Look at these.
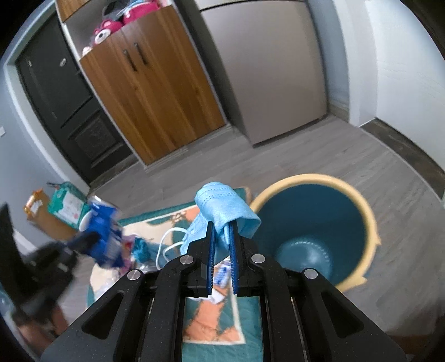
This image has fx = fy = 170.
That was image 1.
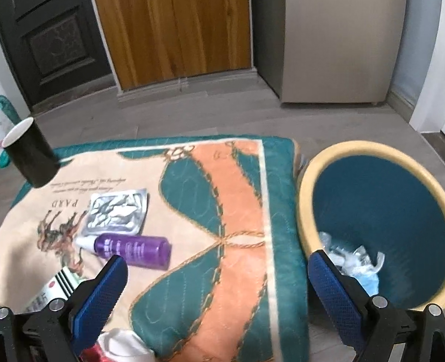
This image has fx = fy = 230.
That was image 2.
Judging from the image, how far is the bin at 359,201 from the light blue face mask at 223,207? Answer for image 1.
It comes to 28.3 centimetres.
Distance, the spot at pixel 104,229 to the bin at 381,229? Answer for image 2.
About 46.2 centimetres apart.
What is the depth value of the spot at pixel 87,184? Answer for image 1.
It's roughly 145.5 centimetres from the lens.
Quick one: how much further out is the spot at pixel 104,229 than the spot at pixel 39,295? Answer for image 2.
That's about 9.3 centimetres.
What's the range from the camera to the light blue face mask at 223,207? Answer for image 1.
Approximately 13.9 centimetres.
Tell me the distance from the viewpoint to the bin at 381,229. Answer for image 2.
Close to 34.5 centimetres.
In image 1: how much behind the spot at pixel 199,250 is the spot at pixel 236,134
Around 97.5 centimetres, I think.
